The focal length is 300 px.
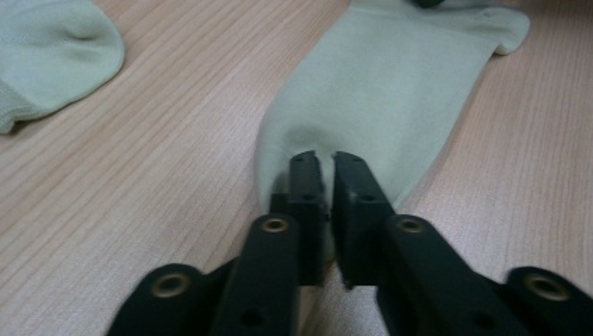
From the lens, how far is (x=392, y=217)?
0.238 ft

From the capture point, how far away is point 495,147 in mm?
130

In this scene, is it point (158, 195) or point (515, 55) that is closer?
point (158, 195)

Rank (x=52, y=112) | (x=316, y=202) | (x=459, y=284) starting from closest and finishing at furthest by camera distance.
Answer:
(x=459, y=284) < (x=316, y=202) < (x=52, y=112)

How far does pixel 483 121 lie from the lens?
13.7cm

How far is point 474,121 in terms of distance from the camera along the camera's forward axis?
137 mm

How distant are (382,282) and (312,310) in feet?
0.108

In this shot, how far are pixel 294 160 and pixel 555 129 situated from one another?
0.413ft

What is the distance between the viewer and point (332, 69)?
136mm

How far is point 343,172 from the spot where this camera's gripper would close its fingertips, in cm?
2.7

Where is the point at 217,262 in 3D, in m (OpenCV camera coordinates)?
(-0.027, 0.031, 0.101)

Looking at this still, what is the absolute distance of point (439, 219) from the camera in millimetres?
113

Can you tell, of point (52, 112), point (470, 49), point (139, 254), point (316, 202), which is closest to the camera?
point (316, 202)

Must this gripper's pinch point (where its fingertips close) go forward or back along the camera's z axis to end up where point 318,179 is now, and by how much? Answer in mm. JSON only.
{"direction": "back", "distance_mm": 27}

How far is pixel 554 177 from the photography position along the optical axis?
0.408ft

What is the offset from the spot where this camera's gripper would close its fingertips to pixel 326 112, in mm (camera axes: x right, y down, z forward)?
(2, -29, 4)

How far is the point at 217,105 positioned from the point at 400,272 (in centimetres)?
10.5

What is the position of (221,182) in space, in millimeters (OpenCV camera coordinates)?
(-29, 5, 116)

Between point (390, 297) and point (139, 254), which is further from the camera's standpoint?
point (139, 254)

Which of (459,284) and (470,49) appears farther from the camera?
(470,49)

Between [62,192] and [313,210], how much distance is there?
0.321 feet

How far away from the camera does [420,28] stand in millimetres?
162

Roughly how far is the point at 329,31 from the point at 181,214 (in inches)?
4.71

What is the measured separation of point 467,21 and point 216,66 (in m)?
0.134

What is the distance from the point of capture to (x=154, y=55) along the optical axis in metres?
0.149

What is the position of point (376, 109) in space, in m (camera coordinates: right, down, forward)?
(0.032, -0.024, 0.123)

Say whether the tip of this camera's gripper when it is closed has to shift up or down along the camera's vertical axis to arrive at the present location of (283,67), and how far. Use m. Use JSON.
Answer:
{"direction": "up", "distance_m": 0.057}
